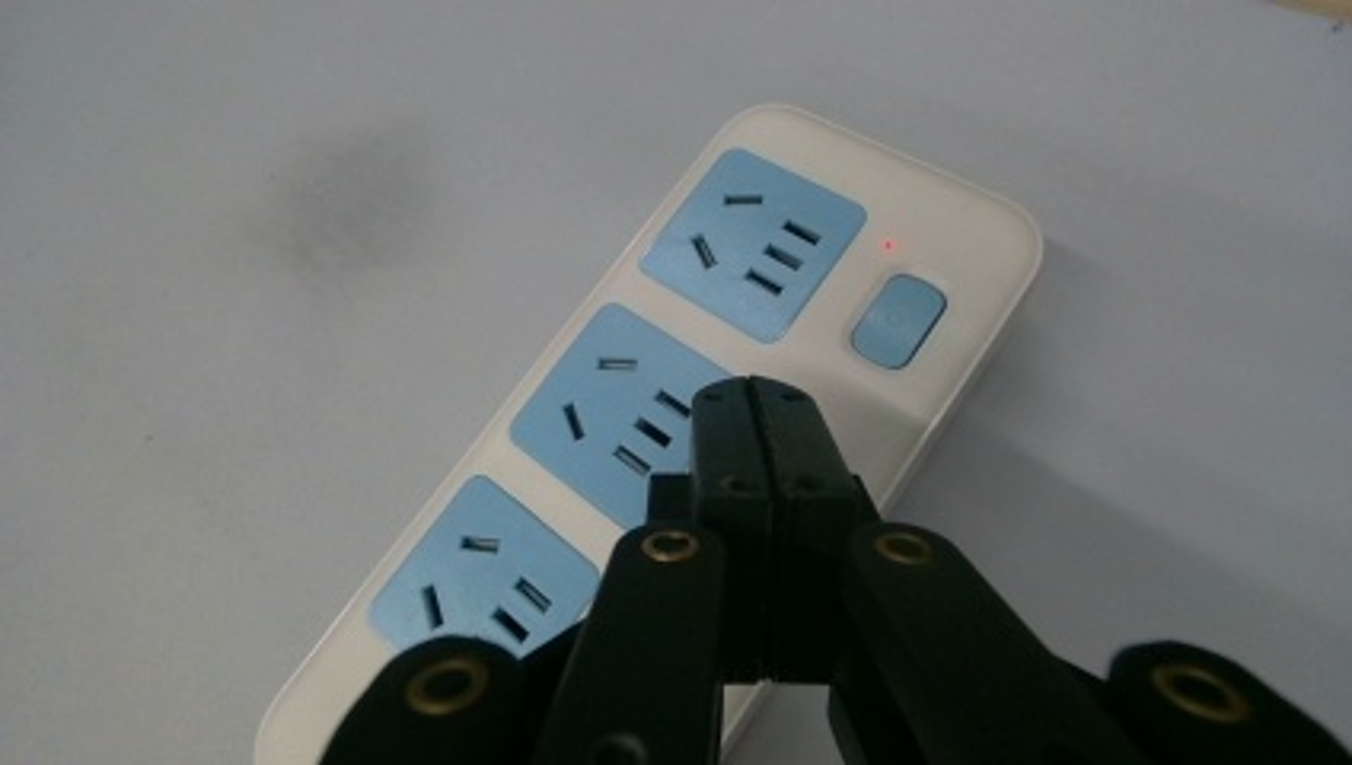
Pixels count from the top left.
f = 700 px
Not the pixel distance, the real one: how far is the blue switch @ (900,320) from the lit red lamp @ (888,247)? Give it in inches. approx 0.6 in
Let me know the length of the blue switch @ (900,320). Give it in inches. Approximately 0.7 in.
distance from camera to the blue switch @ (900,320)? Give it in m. 0.125 m, roughly.
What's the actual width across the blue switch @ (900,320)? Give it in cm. Something like 1.1 cm.
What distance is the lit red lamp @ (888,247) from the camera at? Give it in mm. The depth is 130 mm.
